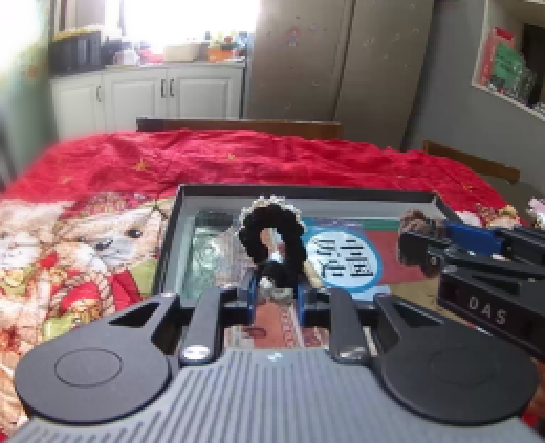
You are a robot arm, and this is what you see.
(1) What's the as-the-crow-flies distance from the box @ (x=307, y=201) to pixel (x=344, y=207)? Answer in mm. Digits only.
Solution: 45
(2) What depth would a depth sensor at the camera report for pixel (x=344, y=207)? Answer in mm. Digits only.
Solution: 292
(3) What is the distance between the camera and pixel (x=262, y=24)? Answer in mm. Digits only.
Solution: 939
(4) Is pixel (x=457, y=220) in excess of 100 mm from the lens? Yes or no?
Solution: yes
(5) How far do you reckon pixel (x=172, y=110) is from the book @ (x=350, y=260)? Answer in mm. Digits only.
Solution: 1566
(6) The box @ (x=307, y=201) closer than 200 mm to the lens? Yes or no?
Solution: no
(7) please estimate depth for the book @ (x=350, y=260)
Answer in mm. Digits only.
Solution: 245
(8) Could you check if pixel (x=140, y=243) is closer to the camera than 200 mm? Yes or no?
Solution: no
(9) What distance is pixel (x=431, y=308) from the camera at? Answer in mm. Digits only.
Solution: 205
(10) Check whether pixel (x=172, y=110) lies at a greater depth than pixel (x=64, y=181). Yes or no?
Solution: yes
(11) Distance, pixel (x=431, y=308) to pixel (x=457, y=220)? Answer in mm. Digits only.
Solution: 129
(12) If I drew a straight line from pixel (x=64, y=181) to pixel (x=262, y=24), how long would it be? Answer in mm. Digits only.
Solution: 1059
